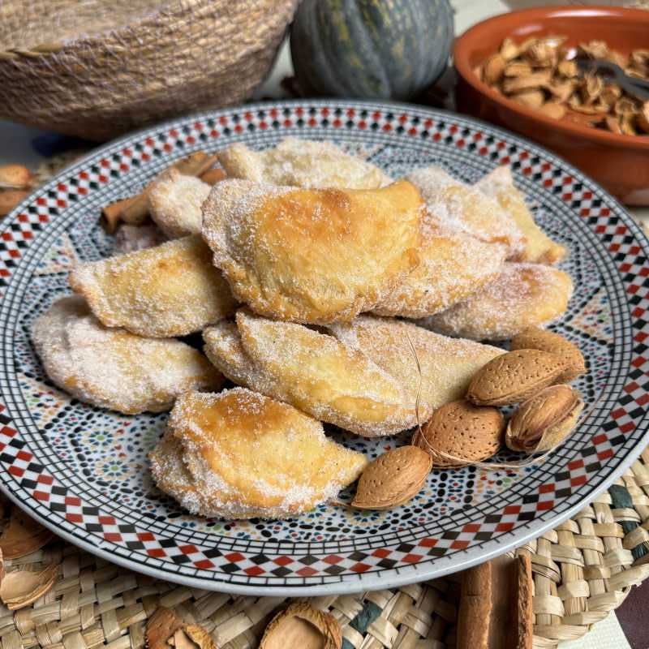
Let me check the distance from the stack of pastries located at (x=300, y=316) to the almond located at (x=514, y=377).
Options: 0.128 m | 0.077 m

0.077 m

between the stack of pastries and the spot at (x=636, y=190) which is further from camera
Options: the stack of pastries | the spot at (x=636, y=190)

the spot at (x=636, y=190)

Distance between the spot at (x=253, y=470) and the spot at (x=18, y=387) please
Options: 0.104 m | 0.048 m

0.104 m

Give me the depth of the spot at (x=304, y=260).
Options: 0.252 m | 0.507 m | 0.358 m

0.358 m

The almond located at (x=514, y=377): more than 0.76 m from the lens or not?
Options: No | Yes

No

